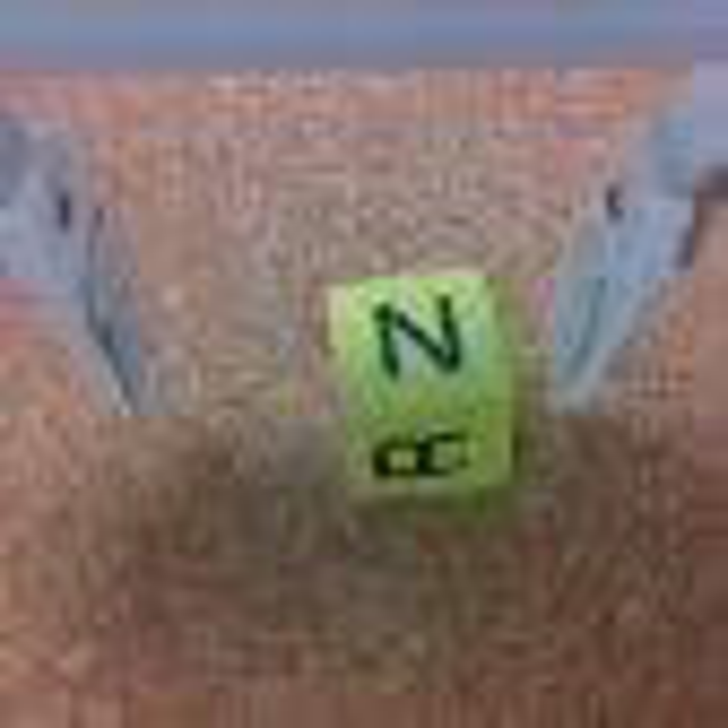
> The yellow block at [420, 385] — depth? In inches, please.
6.7
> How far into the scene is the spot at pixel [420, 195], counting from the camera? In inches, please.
9.9
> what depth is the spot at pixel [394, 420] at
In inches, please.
6.7
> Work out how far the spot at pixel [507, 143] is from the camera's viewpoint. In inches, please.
10.3
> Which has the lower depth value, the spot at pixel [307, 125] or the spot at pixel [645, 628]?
spot at pixel [645, 628]
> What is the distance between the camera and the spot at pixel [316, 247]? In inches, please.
9.5
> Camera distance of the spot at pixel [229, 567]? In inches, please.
7.4
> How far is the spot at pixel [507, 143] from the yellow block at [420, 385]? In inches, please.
4.6
